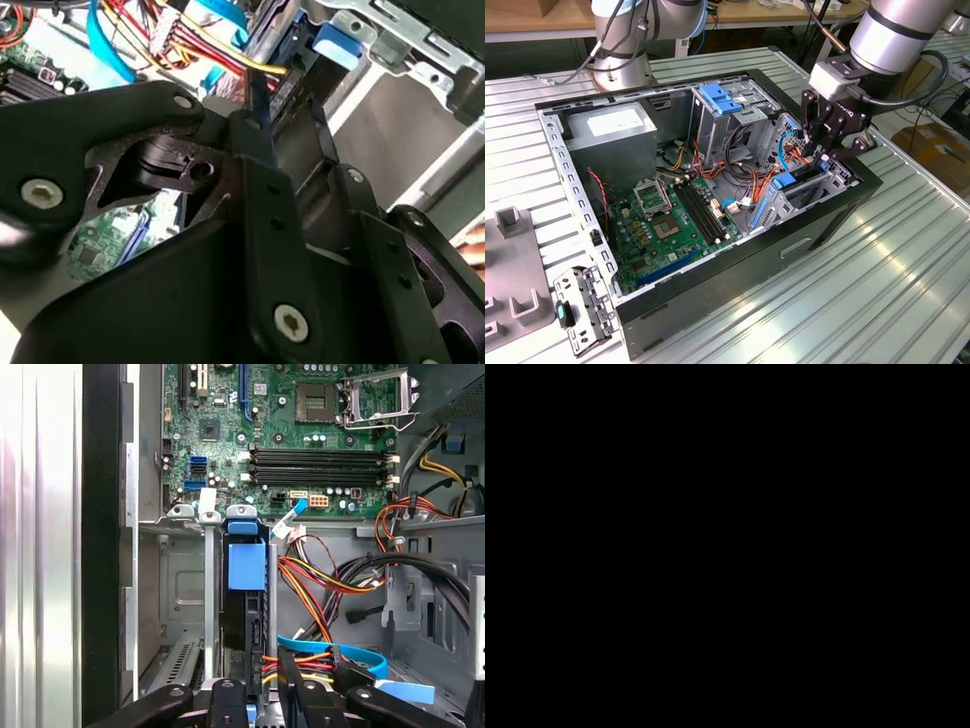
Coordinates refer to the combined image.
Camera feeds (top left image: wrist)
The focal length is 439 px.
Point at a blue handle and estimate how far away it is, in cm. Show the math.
Pixel: (334, 43)
Endpoints: (317, 34), (358, 58)
Size in pixels = sqrt((358 - 317)^2 + (58 - 34)^2) = 48 px
True size ≈ 1.7 cm
Distance = focal length * true size / size in pixels = 439 * 1.7 / 48 = 15.5 cm
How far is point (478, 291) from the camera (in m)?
0.101
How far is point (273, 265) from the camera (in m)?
0.073
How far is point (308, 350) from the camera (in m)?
0.062
